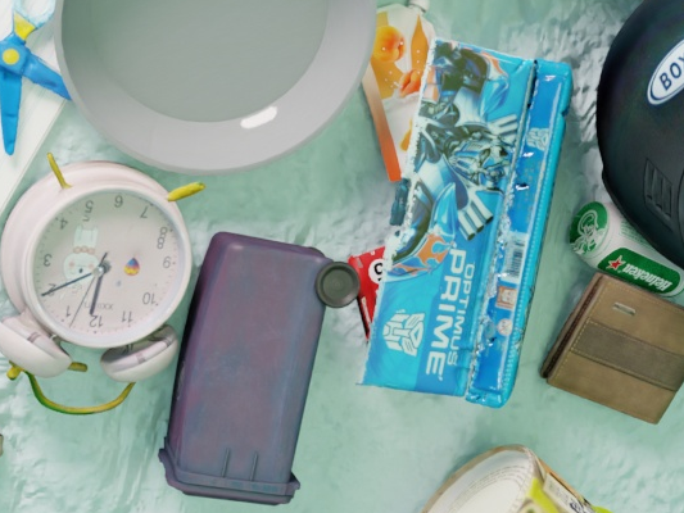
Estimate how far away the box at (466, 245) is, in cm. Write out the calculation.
Edges: (501, 54), (433, 393)
Real size ≈ 24.2 cm
Apparent size = √((501 − 433)² + (393 − 54)²) = 346 px
Focal length ≈ 1180 px
Depth = focal length × real size / apparent size = 1180 × 24.2 / 346 = 82.5 cm
